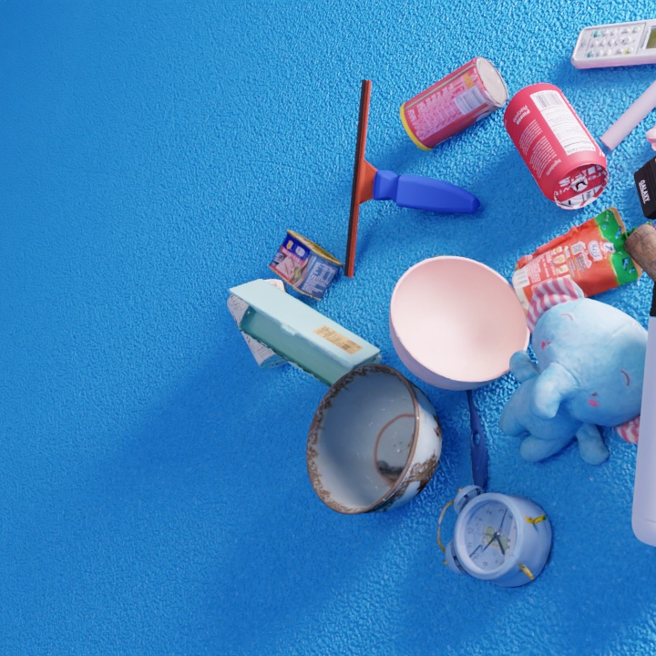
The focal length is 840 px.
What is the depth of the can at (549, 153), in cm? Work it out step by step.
Edges: (523, 88), (590, 202)
True size ~ 14.4 cm
Size in the image = sqrt((590 - 523)**2 + (202 - 88)**2) = 132 px
Depth = focal length * true size / size in the image = 840 * 14.4 / 132 = 91.6 cm
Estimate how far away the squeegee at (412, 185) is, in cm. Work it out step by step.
Edges: (368, 80), (351, 277)
True size ~ 24.4 cm
Size in the image = sqrt((368 - 351)**2 + (277 - 80)**2) = 198 px
Depth = focal length * true size / size in the image = 840 * 24.4 / 198 = 103.5 cm
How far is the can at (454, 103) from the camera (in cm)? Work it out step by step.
Edges: (406, 132), (500, 74)
True size ~ 13.6 cm
Size in the image = sqrt((500 - 406)**2 + (132 - 74)**2) = 110 px
Depth = focal length * true size / size in the image = 840 * 13.6 / 110 = 103.9 cm
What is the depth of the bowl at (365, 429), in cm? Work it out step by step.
Edges: (373, 363), (373, 511)
True size ~ 16.0 cm
Size in the image = 511 - 363 = 148 px
Depth = focal length * true size / size in the image = 840 * 16.0 / 148 = 90.8 cm
